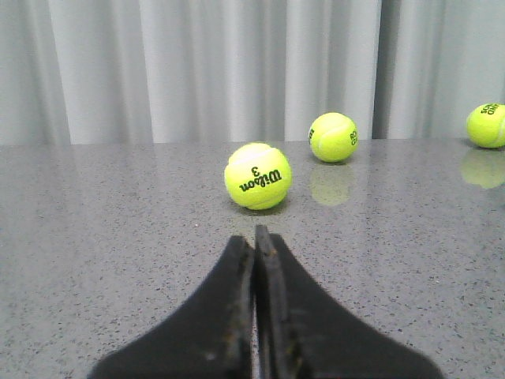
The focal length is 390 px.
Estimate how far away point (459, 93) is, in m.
0.64
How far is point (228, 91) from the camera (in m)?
0.63
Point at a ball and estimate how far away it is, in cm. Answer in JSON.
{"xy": [258, 170], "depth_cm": 35.9}
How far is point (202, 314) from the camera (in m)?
0.07
